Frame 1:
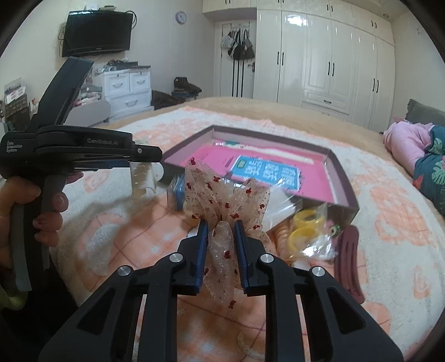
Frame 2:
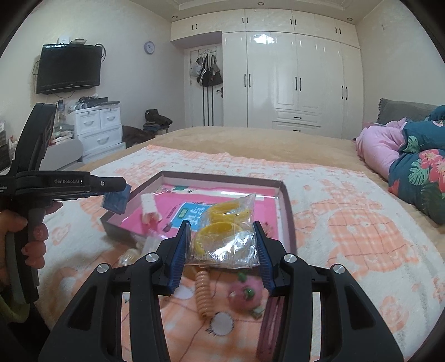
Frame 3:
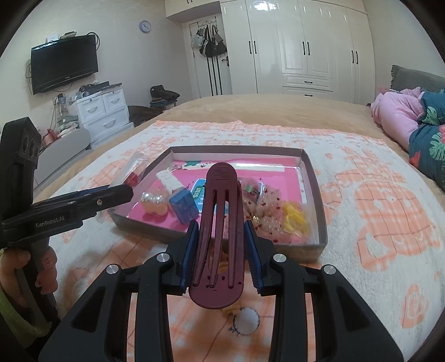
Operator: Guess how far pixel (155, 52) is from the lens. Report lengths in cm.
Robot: 194.2
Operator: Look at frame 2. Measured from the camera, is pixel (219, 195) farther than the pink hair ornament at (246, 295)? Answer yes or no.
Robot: yes
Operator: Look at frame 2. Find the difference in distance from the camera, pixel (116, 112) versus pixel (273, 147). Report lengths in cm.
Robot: 54.5
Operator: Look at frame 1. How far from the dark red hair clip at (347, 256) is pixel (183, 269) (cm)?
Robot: 17.8
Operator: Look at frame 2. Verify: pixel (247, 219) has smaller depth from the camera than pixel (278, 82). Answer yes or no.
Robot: yes
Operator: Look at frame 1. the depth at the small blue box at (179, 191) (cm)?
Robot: 19.6
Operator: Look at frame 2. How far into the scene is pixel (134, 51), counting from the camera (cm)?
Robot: 163.7
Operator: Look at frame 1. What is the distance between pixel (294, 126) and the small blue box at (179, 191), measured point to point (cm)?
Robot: 63.6
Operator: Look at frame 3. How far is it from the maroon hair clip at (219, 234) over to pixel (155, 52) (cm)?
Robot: 294.5
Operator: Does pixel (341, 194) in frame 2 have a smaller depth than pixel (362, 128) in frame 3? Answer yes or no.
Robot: yes
